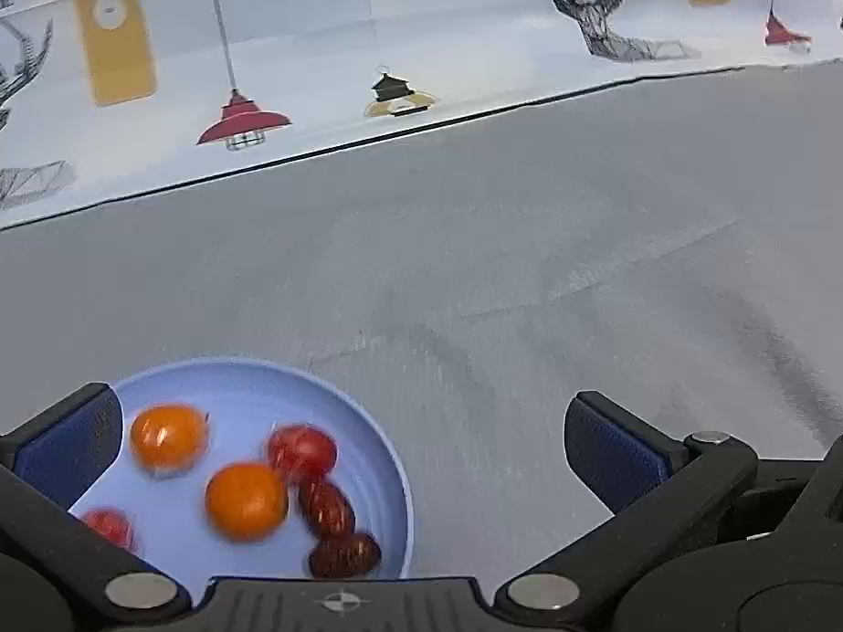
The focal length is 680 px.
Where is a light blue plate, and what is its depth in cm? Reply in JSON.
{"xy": [247, 396], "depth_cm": 35.8}
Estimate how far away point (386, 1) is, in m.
0.618
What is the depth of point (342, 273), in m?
0.440
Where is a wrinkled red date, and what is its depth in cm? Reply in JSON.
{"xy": [353, 553], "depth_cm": 27.4}
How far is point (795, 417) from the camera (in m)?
0.303
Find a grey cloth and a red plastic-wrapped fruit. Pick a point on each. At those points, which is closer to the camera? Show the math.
Grey cloth: pixel (785, 260), depth: about 39.3 cm
Red plastic-wrapped fruit: pixel (297, 450), depth: about 31.4 cm
Depths: 31.4 < 39.3
Closer to the camera: red plastic-wrapped fruit
